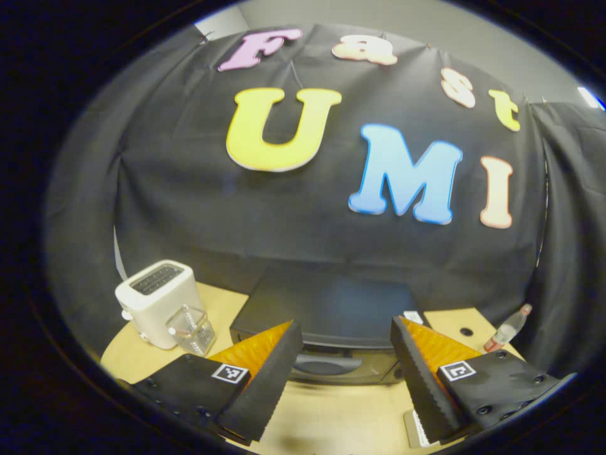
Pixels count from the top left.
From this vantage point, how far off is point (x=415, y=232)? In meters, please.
about 0.536 m
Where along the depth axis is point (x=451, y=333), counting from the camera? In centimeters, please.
about 39.3 cm
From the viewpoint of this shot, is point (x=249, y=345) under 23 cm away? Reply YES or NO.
YES
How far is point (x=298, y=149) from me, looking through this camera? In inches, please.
about 20.6 in
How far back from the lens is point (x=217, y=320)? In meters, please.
about 0.465 m
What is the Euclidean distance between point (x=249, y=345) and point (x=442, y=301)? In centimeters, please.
about 78.5 cm
